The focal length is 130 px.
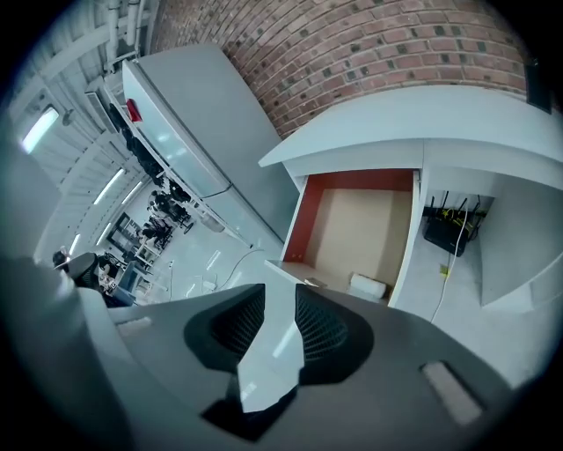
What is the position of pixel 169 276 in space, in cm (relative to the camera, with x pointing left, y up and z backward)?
(218.0, -110.4, -204.0)

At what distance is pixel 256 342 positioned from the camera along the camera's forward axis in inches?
26.34

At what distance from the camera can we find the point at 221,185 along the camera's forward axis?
57.1cm

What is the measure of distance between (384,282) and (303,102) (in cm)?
88.6

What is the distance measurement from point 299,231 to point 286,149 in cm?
23.2

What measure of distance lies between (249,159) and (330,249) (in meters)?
0.587

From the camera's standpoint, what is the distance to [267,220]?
78.1cm

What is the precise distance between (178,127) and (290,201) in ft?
2.480

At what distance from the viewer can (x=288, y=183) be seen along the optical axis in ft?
2.954

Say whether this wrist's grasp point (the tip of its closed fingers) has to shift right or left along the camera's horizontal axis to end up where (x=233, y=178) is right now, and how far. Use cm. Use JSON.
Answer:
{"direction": "left", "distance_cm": 22.3}

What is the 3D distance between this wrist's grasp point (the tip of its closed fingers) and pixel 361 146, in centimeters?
24.2

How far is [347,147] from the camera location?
0.691 ft

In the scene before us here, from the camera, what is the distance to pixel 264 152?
2.408ft

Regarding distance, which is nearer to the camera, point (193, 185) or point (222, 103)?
point (222, 103)

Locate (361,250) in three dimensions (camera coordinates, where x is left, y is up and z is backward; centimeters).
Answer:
(-21.5, -8.3, -32.1)

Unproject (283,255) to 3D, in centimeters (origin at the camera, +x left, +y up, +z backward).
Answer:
(-0.7, -10.4, -37.5)

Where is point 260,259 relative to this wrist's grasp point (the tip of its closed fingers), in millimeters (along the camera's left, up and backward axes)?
(174, -299, -1039)

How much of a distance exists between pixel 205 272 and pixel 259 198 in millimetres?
1355

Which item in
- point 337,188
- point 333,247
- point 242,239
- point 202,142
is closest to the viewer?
point 333,247

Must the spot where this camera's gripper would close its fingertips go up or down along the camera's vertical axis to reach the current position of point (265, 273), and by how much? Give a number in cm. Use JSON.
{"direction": "down", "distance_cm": 37.6}

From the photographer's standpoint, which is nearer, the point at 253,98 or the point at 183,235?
the point at 253,98

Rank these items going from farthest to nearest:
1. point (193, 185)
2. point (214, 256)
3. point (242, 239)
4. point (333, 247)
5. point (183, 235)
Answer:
point (183, 235) > point (214, 256) > point (242, 239) > point (193, 185) > point (333, 247)

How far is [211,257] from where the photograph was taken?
5.315 feet

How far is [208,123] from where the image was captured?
486 mm

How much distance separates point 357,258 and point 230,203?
0.634 meters

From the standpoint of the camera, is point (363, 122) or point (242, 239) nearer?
point (363, 122)

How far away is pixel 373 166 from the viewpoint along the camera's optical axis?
213 mm
